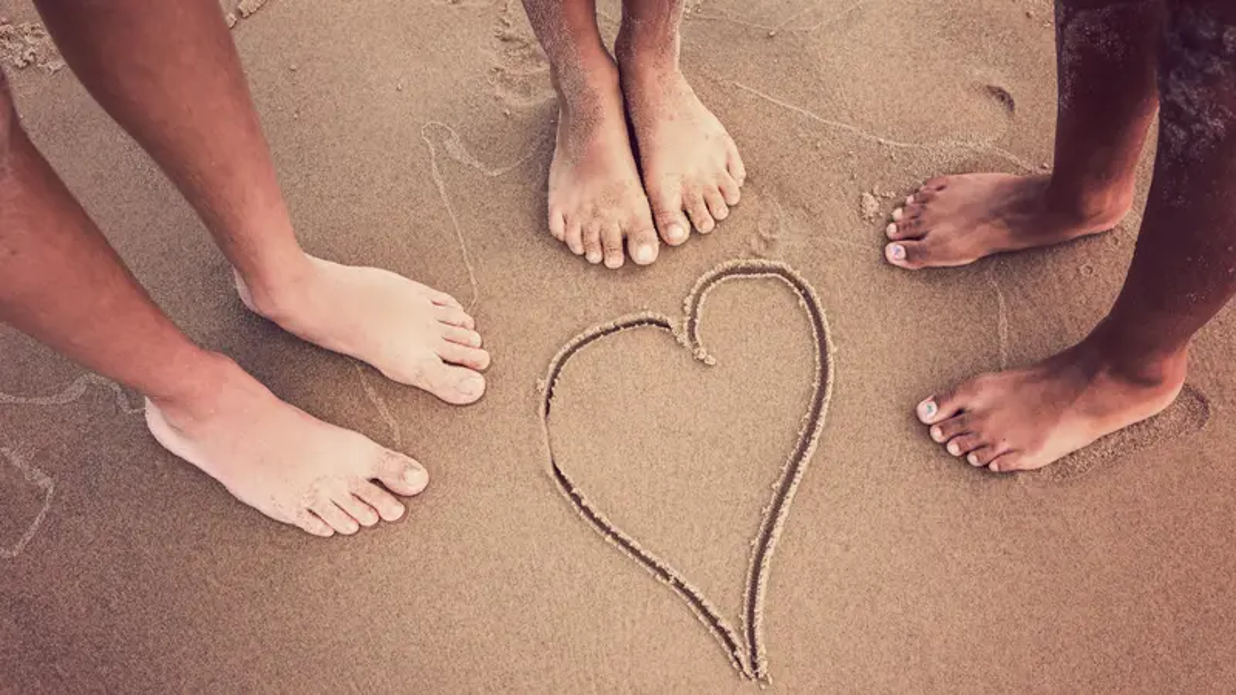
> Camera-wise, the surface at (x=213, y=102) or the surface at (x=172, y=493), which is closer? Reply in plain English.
Closer: the surface at (x=213, y=102)
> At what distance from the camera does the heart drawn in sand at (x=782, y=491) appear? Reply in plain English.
I'd estimate 99.0 centimetres.
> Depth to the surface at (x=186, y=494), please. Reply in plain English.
Roughly 102.0 centimetres.
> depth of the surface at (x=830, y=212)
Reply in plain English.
Its depth is about 108.9 centimetres.
